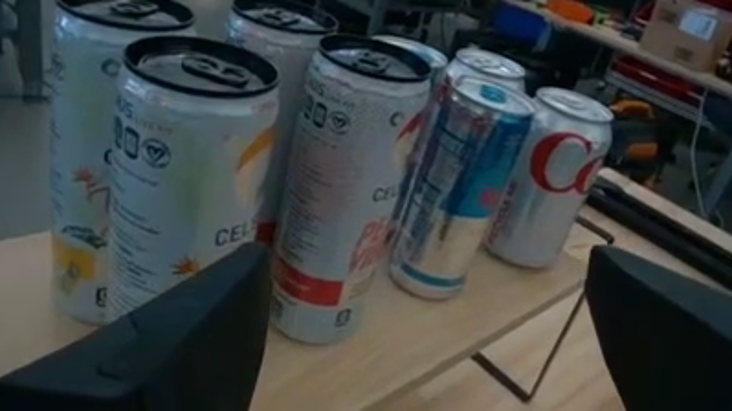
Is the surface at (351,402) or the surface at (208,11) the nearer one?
Out of the surface at (351,402) and the surface at (208,11), closest to the camera is the surface at (351,402).

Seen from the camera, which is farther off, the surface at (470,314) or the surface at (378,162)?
Between the surface at (470,314) and the surface at (378,162), the object deeper in the scene is the surface at (470,314).

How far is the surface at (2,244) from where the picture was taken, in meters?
The image puts the surface at (2,244) at a depth of 0.336 meters.

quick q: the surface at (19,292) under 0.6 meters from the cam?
Yes.

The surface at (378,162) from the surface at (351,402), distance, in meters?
The segment joining the surface at (378,162) and the surface at (351,402) has a length of 0.122 meters.

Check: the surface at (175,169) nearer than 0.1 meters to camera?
No.

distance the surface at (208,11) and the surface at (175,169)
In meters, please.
The distance separating the surface at (208,11) and the surface at (175,169) is roughly 4.035 meters.

